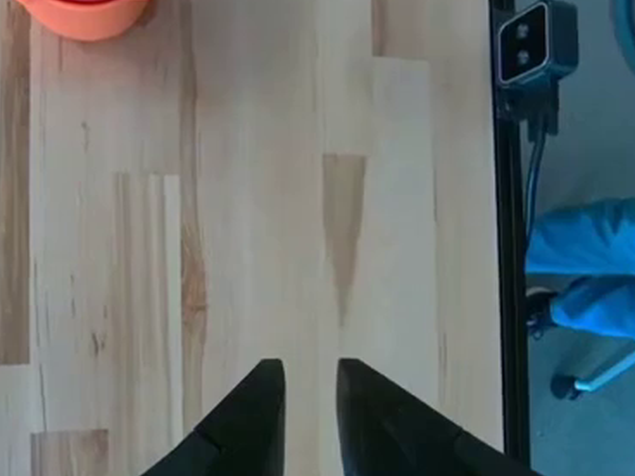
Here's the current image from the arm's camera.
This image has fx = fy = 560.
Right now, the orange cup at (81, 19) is 27.8 centimetres from the gripper tips.
